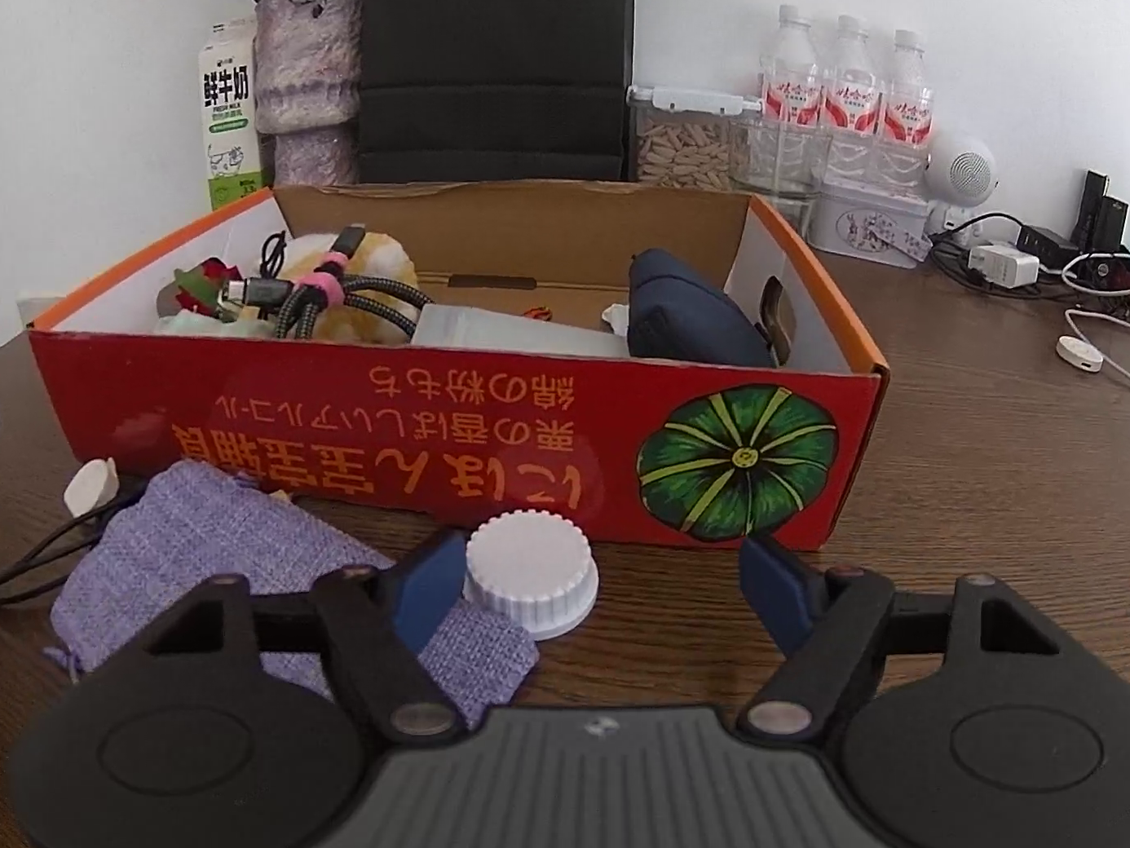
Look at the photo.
Looking from the camera, should the label 'the purple cloth pouch is on the left of the white ribbed cap at (531, 571)' be rejected? -> no
Which side edge of the image is the white ribbed cap at (531, 571) not nearer to than the purple cloth pouch, left or right? -> left
Reading the photo left to right like a line of English text, do you come to the box at (854, 218) after or before the photo's centre? -> after
